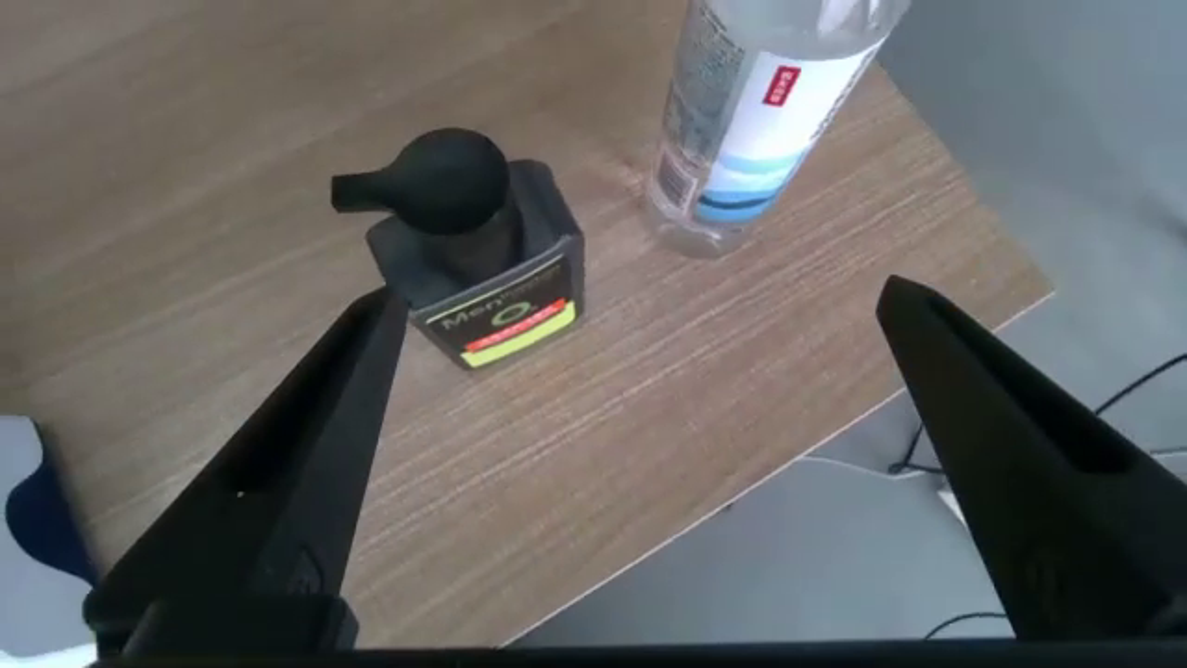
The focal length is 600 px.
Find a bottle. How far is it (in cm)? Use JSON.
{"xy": [772, 54], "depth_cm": 15.9}
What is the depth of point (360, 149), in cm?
30.2
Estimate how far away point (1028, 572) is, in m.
0.078
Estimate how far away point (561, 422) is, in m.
0.271
